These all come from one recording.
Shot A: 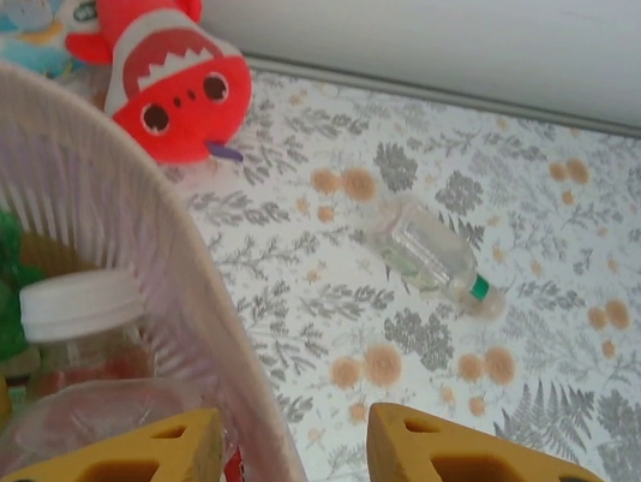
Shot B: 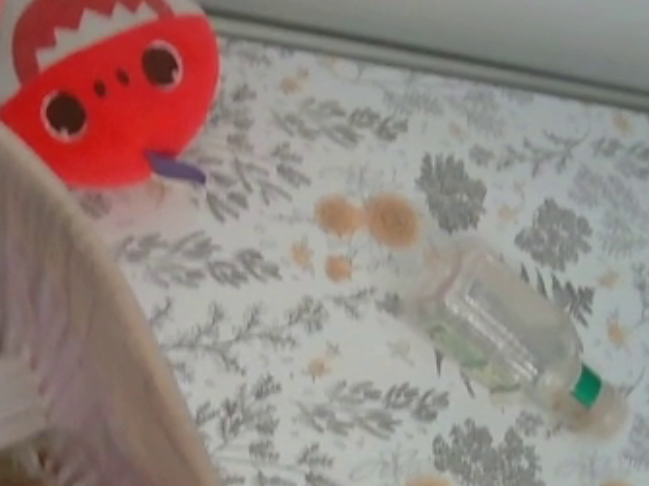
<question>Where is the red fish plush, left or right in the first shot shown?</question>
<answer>Left</answer>
